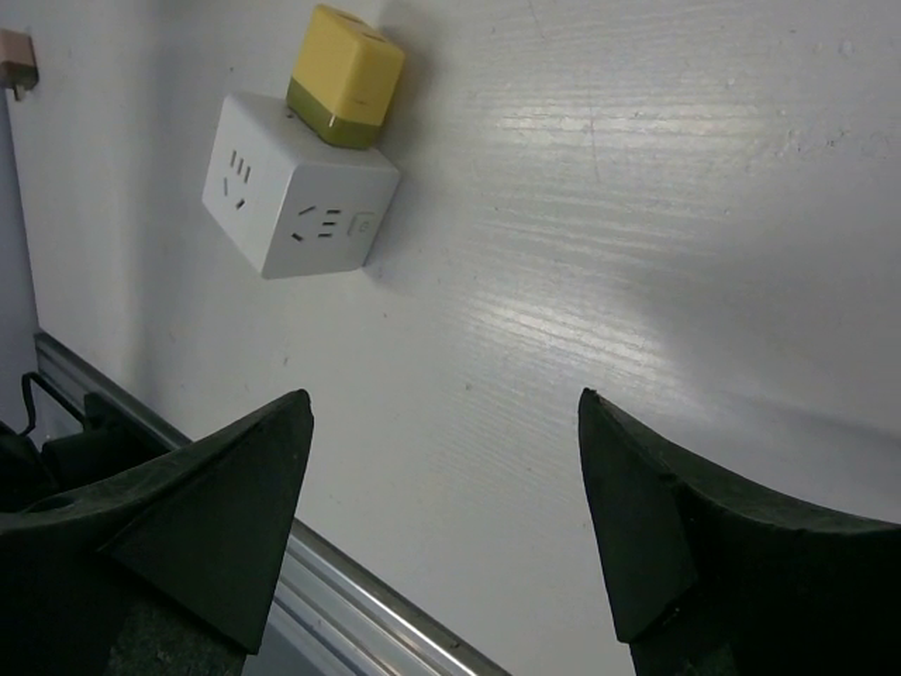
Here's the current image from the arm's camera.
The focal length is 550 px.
For the fingers to line up with the yellow plug, the hand should shift 4.2 cm left.
Along the tool axis, the yellow plug sits beyond the tool tip by 14.0 cm.
